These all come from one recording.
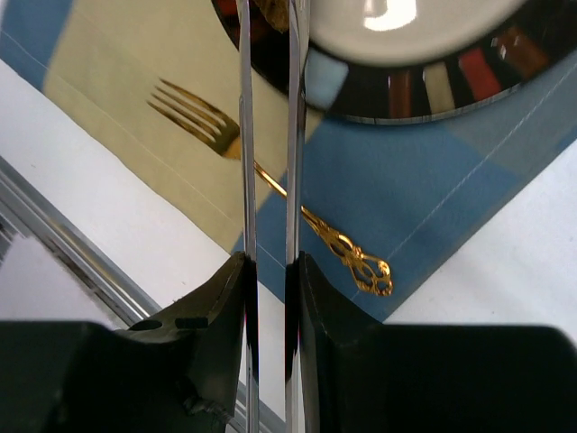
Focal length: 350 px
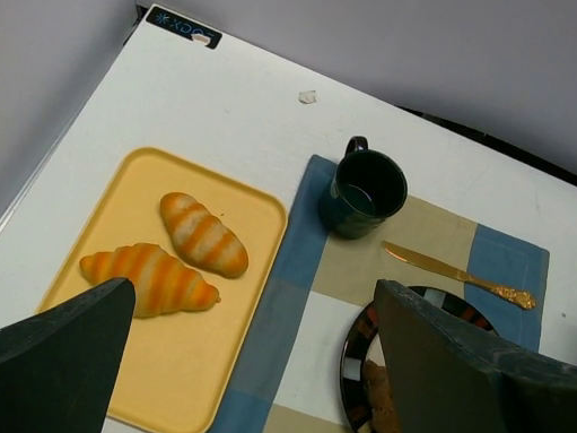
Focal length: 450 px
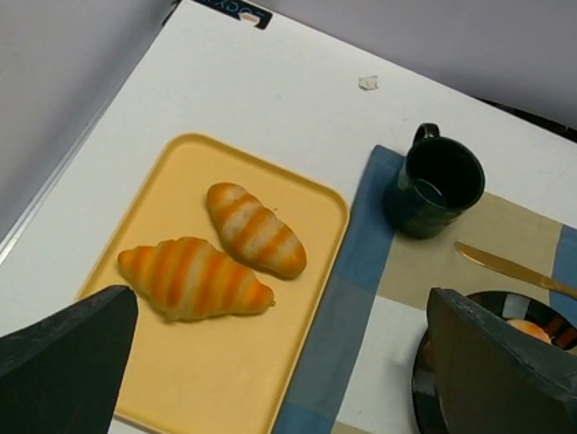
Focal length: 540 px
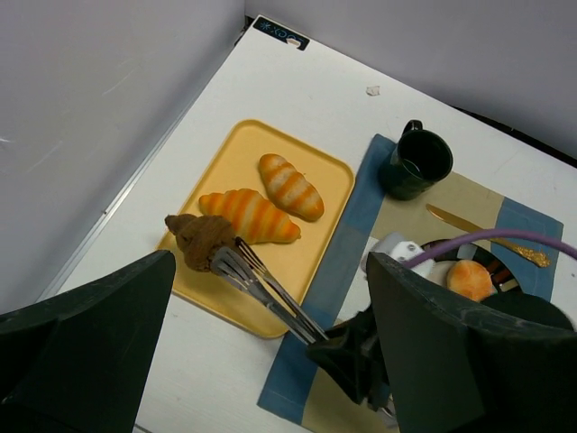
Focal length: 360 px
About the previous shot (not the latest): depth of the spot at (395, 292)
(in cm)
58.4
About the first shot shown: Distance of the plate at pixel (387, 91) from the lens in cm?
19.5
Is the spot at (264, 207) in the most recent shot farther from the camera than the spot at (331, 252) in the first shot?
yes
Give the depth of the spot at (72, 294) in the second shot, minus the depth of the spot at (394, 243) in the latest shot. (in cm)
18.3
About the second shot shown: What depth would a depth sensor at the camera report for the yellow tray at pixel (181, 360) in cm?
48.3
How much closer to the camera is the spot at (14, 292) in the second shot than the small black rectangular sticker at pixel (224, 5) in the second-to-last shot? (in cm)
25.6
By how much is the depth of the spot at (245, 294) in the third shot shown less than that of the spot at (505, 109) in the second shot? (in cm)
14.1
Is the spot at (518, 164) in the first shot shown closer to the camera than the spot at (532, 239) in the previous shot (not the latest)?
yes
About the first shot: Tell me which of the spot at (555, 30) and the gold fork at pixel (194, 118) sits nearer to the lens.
spot at (555, 30)
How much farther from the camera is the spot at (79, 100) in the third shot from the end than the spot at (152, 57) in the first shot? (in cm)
35.3
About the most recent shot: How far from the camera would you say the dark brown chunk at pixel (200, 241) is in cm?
39.4
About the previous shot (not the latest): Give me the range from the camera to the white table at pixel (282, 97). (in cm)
67.7
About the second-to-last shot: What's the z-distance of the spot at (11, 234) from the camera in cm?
56.1
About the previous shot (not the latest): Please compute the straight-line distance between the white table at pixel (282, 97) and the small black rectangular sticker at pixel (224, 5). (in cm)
16.4
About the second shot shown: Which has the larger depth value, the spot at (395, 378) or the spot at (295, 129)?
spot at (295, 129)
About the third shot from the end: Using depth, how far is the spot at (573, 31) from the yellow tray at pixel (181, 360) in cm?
59.6
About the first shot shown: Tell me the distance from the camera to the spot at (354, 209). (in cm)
23.2
